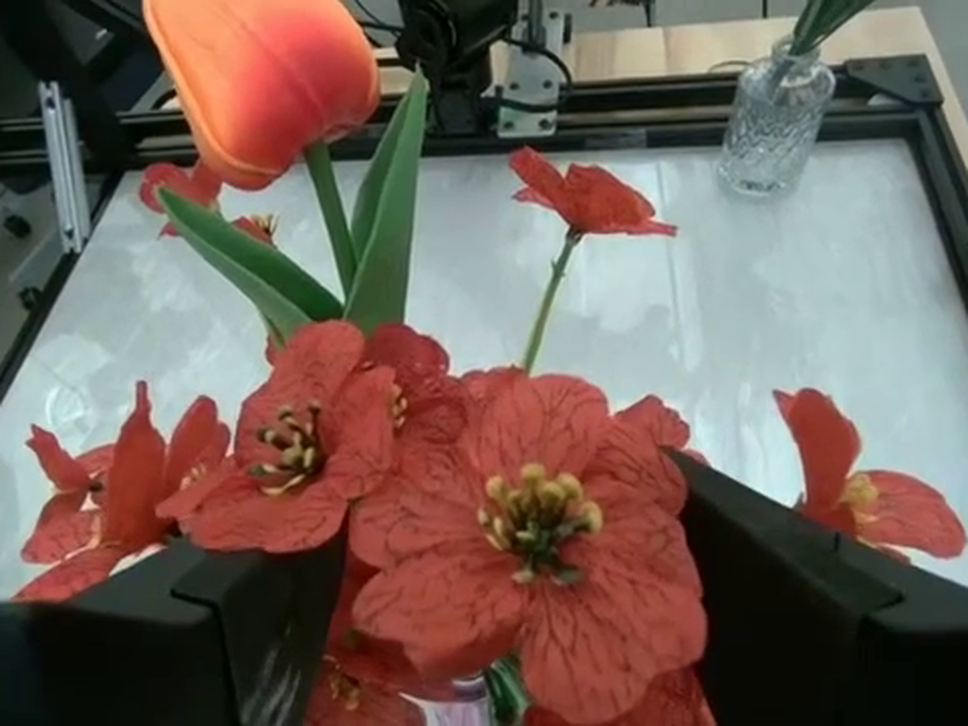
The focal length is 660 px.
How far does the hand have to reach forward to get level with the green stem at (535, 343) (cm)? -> roughly 34.1 cm
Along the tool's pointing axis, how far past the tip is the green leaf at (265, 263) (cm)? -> roughly 3.6 cm
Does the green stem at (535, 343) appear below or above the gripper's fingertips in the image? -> above
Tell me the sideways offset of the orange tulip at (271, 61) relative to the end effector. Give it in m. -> 0.038 m to the left
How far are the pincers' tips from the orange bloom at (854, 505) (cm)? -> roughly 5.0 cm
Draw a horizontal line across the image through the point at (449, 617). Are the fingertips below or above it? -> above
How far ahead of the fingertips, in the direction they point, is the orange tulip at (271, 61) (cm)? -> roughly 2.2 cm
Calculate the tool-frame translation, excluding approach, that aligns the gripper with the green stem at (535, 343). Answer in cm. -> 5.6 cm to the right and 9.1 cm down
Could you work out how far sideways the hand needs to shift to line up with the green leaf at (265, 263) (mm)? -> 46 mm to the left
